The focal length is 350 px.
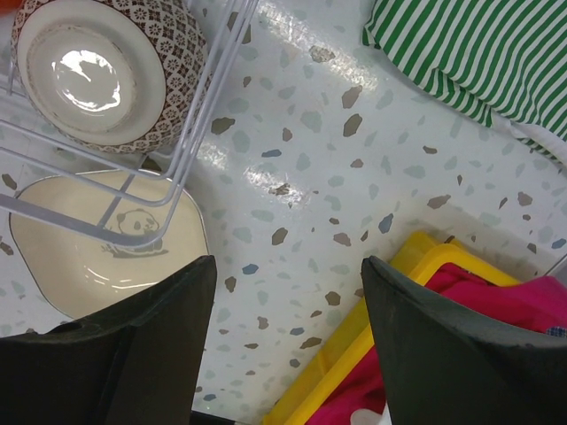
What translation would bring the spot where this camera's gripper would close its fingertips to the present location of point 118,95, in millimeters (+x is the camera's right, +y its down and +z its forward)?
(-89, -82, 31)

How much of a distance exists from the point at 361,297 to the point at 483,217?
5.77 inches

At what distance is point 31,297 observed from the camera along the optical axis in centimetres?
33.0

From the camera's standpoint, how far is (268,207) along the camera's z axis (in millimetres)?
313

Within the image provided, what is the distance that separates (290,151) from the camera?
0.292 meters

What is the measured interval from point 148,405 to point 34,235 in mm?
260

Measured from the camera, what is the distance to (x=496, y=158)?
31.5 centimetres

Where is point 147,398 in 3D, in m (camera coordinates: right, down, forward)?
(-0.033, 0.042, 0.079)

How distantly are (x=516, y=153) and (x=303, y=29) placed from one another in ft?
0.728

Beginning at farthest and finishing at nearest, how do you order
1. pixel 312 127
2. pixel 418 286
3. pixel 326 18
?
pixel 312 127
pixel 326 18
pixel 418 286

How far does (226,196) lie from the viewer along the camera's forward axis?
11.96 inches

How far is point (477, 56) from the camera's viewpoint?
243 millimetres

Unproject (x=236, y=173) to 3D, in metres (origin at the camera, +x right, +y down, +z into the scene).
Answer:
(-0.045, -0.037, 0.296)

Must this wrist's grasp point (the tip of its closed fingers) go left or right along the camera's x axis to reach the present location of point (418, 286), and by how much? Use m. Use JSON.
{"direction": "right", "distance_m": 0.040}

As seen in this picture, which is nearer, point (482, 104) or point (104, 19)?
point (104, 19)

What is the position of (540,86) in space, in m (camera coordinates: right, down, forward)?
(0.197, -0.104, 0.271)

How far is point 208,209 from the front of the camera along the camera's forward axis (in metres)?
0.308

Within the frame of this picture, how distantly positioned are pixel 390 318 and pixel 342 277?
0.257 m

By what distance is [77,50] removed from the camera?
17.0cm

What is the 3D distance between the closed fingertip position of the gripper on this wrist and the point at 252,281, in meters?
0.208

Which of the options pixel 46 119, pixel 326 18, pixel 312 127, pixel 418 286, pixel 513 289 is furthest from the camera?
pixel 513 289

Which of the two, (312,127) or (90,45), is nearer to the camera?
(90,45)

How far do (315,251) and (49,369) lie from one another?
297 mm

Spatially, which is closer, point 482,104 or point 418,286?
point 418,286

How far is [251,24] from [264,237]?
6.93 inches

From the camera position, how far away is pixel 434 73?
0.238 m

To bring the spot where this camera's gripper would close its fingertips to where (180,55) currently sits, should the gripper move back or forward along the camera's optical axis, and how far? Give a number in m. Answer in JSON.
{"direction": "forward", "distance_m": 0.048}
